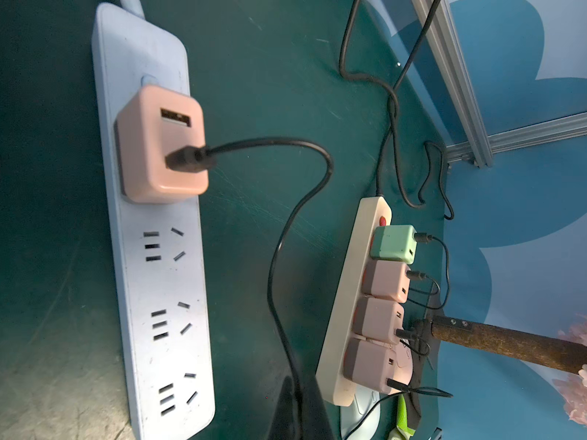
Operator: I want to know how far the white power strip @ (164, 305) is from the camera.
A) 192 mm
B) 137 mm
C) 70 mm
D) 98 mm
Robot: B) 137 mm
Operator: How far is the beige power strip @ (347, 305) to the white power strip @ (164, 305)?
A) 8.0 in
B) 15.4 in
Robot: A) 8.0 in
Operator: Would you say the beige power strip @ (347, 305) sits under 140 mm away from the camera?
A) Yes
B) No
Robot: B) No
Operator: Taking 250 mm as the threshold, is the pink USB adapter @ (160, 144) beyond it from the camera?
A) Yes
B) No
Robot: B) No
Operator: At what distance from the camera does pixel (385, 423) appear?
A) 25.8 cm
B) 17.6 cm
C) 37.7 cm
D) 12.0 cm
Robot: C) 37.7 cm
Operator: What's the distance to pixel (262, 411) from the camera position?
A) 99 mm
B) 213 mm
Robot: B) 213 mm
